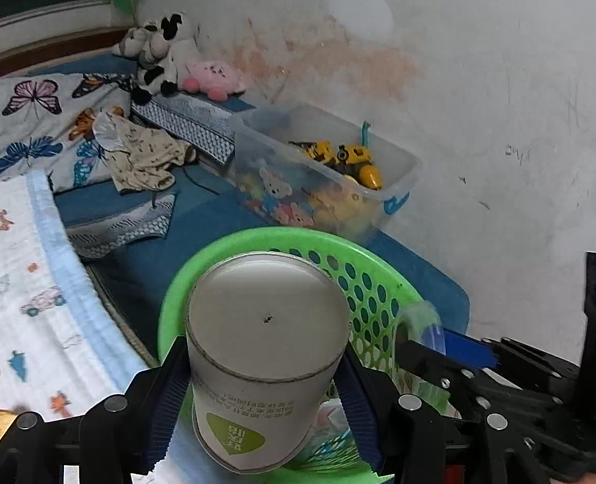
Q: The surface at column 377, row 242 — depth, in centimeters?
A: about 88.7 cm
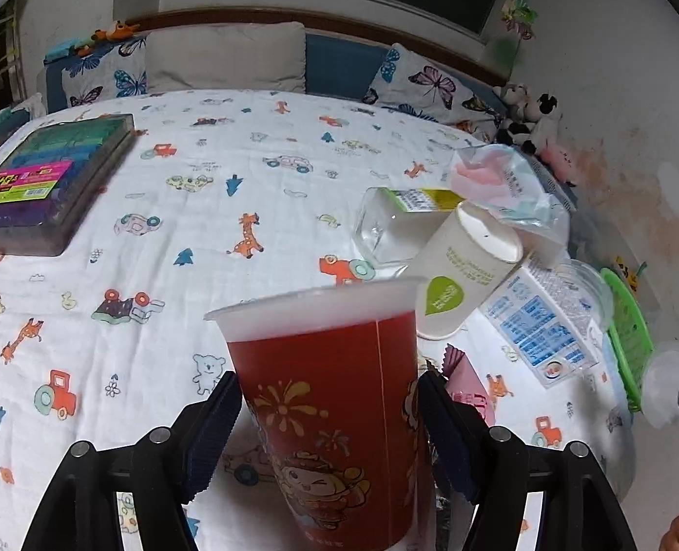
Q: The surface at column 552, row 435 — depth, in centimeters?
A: about 18.4 cm
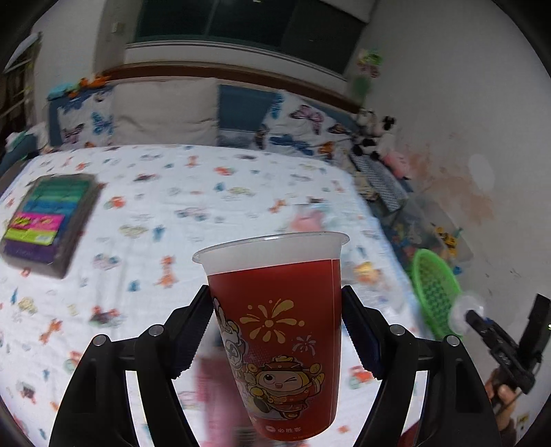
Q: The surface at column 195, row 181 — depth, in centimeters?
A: about 39.9 cm
